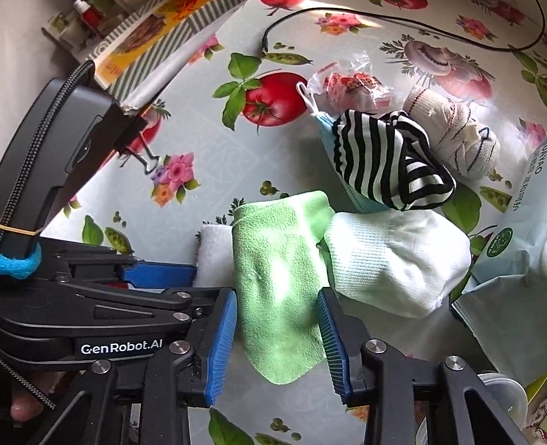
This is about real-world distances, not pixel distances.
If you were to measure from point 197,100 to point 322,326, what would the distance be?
25.5 cm

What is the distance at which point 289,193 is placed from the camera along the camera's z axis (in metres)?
0.203

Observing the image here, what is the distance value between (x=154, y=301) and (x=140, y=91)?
1.077 ft

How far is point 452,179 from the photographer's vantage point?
4.47 inches

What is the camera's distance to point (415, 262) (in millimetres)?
128

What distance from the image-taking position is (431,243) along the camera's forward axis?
0.128m

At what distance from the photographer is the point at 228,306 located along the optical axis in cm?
10.6

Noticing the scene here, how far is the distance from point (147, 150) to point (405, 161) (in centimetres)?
25.1

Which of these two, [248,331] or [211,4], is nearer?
[248,331]

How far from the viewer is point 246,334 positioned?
12.3 centimetres

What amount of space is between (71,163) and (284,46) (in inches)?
10.23

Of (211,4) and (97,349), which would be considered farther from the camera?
(211,4)

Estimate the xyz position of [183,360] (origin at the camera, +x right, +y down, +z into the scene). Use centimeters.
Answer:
(-2.7, 4.2, 7.1)

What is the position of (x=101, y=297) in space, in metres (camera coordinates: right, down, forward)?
(-0.074, 0.032, 0.094)

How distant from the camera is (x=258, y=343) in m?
0.121

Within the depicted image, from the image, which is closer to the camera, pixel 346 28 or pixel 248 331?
pixel 248 331

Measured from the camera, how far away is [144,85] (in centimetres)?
31.3
